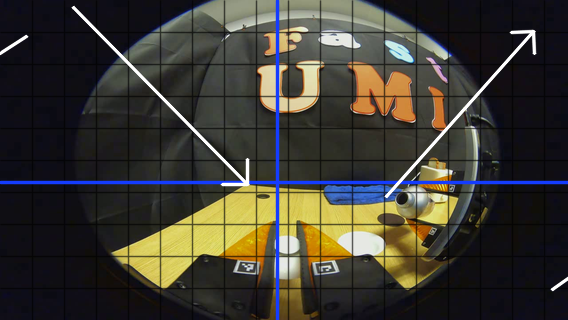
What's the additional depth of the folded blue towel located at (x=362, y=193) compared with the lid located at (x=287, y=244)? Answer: around 437 mm
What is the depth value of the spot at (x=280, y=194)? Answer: around 607 mm
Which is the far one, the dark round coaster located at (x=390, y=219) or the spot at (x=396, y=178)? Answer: the spot at (x=396, y=178)
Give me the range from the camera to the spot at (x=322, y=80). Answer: around 523 mm
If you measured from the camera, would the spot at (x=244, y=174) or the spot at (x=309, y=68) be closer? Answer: the spot at (x=309, y=68)
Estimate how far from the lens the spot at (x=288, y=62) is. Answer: around 534 mm
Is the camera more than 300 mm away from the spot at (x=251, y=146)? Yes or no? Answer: yes
